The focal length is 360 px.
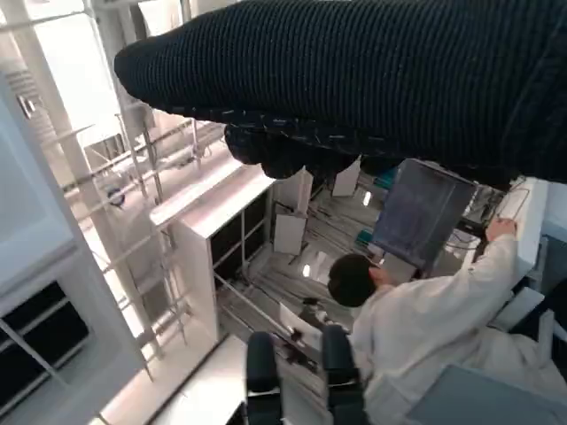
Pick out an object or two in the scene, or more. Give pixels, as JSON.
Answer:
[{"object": "person", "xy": [416, 328]}, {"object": "glove", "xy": [354, 80]}]

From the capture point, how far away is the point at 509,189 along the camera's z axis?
161.4 cm

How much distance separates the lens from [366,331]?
3.681 ft
